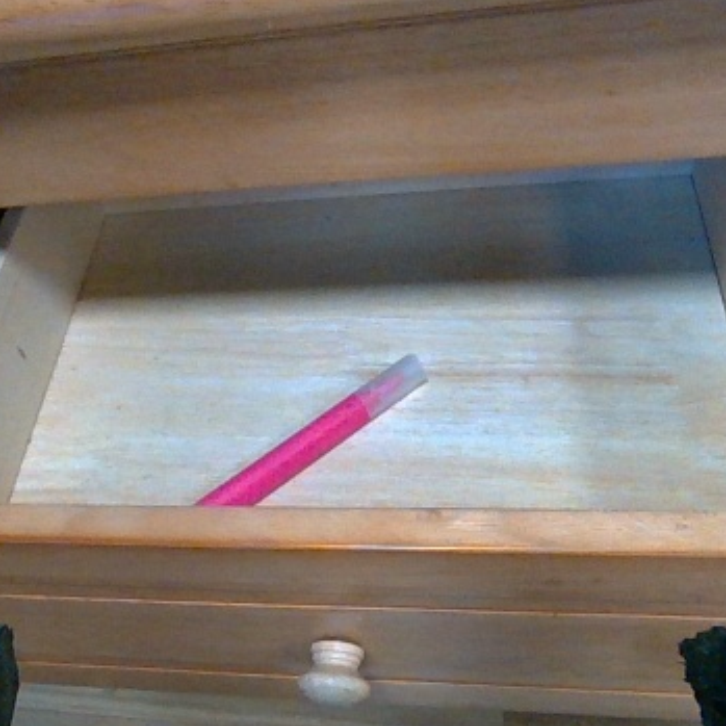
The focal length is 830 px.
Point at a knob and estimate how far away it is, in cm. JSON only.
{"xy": [333, 681], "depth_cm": 27.8}
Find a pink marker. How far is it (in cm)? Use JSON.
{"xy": [356, 410], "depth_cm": 37.9}
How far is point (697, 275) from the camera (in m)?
0.398
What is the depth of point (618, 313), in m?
0.394
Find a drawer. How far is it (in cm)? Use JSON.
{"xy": [641, 456], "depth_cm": 35.3}
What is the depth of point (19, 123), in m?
0.306
